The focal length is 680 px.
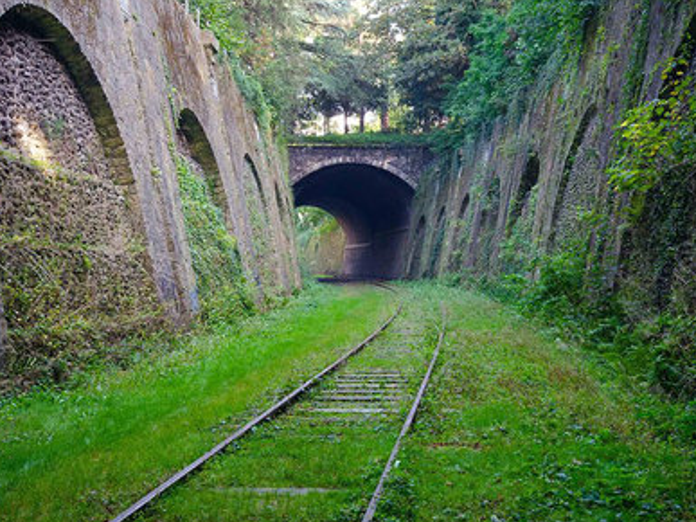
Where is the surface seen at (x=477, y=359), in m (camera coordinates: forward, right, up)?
(9.92, 1.89, -1.42)

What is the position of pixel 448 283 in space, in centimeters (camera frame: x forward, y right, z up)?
(2705, 403, -88)

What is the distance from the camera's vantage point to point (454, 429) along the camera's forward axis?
254 inches

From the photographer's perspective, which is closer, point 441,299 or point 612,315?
point 612,315

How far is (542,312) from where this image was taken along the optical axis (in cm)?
1290

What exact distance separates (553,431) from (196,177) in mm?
12372

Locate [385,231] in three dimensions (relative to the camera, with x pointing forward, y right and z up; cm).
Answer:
(4933, 277, 218)

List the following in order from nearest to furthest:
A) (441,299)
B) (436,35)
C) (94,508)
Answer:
(94,508), (441,299), (436,35)

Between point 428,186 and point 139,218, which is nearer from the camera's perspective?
point 139,218

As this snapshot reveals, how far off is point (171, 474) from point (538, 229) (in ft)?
46.0

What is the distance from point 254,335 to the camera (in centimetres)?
1323

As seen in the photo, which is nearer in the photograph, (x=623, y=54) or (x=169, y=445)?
(x=169, y=445)

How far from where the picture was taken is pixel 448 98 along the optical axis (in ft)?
114

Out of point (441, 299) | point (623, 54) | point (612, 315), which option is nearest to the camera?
point (612, 315)

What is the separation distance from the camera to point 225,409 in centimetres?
733

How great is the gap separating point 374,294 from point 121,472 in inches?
821

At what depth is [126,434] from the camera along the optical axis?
6.50m

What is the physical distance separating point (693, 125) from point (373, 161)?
1145 inches

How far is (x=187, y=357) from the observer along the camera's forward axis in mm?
10681

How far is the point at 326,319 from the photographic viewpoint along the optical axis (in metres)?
16.1

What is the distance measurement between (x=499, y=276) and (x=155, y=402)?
14.5m

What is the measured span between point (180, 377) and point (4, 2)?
5.36m

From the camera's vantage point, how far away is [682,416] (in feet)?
19.2
